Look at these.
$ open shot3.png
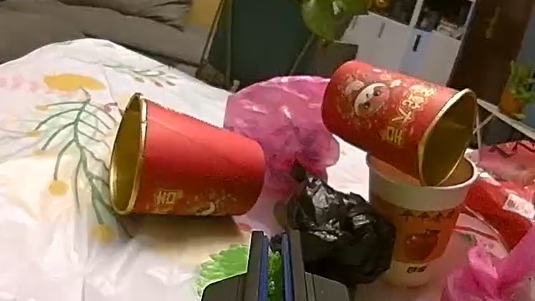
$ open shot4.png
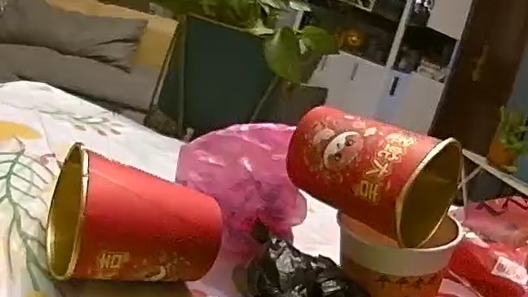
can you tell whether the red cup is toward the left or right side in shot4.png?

left

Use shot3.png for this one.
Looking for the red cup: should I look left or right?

left

